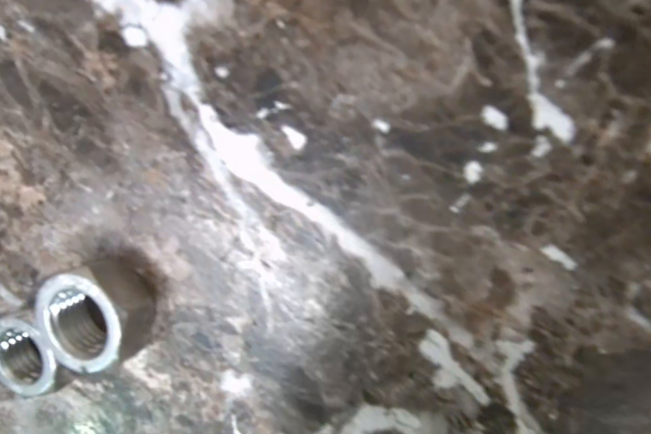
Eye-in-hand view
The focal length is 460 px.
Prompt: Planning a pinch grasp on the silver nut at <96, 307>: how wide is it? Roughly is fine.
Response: about 0.03 m

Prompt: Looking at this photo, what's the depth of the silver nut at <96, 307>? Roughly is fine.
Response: about 0.11 m

